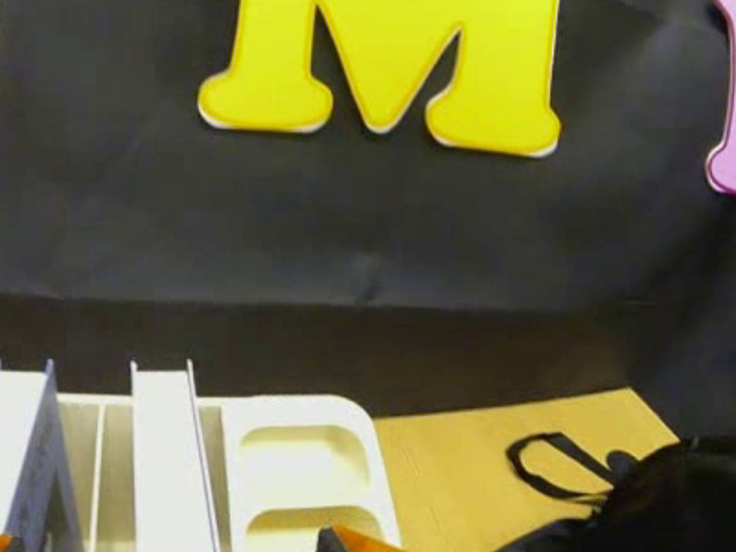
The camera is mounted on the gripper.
The surface at (552, 431) is more remote from the camera than the white upright book at pixel (175, 538) by 0.487 m.
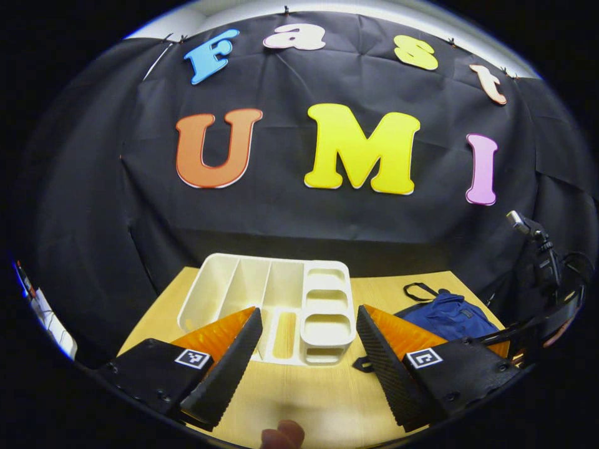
The surface at (186, 131) is more remote from the camera than the surface at (183, 342) by 0.452 m.
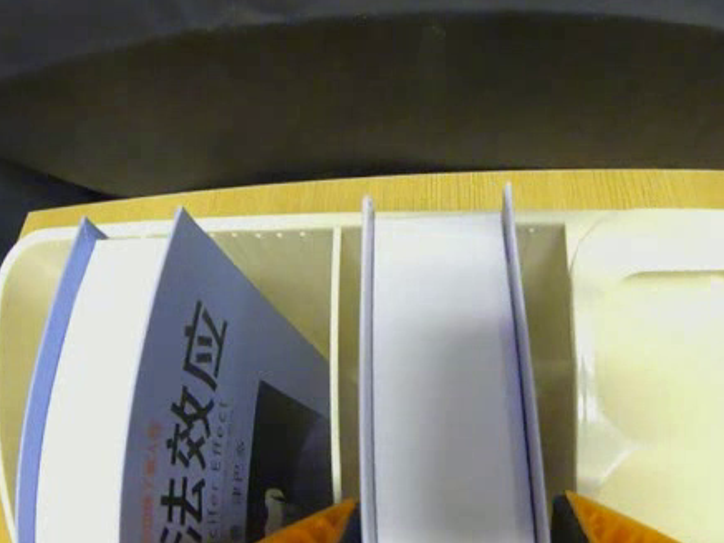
The cream bookshelf at pixel (704, 345) is more remote from the camera than the white book at pixel (456, 477) by 0.045 m.
